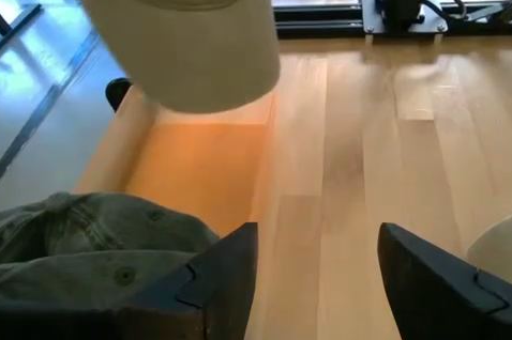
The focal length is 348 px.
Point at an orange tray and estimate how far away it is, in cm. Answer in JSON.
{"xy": [194, 158], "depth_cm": 43.8}
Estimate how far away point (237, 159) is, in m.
0.433
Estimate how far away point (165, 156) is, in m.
0.443
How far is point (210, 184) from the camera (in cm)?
41.5
